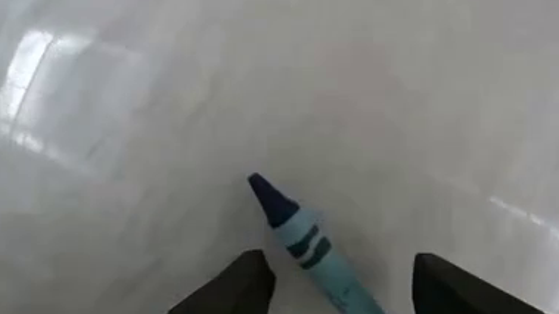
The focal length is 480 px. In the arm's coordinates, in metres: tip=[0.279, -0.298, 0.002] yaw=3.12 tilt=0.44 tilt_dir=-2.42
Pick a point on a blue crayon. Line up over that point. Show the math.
Blue crayon: pixel (328, 258)
Spot straight below the gripper: (337, 276)
Gap right in the image ≈ -0.002 m
Gap up in the image ≈ 0.004 m
Image right, in the arm's axes = (cos(yaw), sin(yaw)) = (cos(3.12), sin(3.12)) = (-1.000, 0.022)
Image up, in the arm's axes = (-sin(yaw), cos(yaw)) = (-0.022, -1.000)
Move = gap right × image right + gap up × image up = -0.002 × (-1.000, 0.022) + 0.004 × (-0.022, -1.000) = (0.002, -0.004) m
Target = tip + move = (0.279, -0.298) + (0.002, -0.004) = (0.281, -0.302) m
Length of the move = √(0.002² + (-0.004)²) = 0.004 m
Lined up before moving (within 0.02 m)? 0.004 < 0.02, so yes
